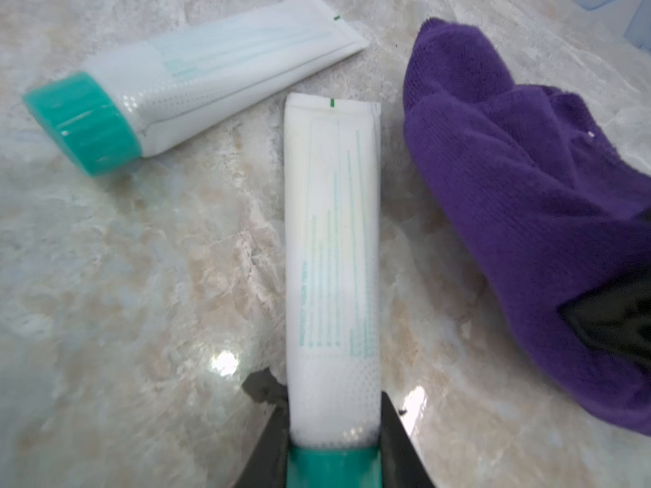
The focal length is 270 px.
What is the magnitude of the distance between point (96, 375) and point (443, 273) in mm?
135

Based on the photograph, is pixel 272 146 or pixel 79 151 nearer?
pixel 79 151

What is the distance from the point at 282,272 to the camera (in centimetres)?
11.1

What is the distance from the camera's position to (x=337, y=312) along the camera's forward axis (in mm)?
90

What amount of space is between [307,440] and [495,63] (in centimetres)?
15.9

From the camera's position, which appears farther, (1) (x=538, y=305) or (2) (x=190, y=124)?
(2) (x=190, y=124)

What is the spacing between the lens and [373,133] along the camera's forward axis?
12.3 cm

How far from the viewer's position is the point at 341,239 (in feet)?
0.330

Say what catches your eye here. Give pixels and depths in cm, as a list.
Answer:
- tube (331, 232): 10.1 cm
- table (77, 274): 9.7 cm

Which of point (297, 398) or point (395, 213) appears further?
point (395, 213)

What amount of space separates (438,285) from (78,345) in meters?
0.136

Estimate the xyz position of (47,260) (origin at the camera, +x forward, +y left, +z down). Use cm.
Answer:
(9.7, 9.4, 0.5)

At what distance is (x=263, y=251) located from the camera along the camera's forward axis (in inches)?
4.41

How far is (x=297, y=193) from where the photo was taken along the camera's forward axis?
0.354ft

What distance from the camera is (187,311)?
100 millimetres

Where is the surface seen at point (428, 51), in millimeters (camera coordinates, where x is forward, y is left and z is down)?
(117, -45, -78)

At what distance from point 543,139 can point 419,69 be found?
0.191ft

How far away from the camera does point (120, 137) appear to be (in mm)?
97
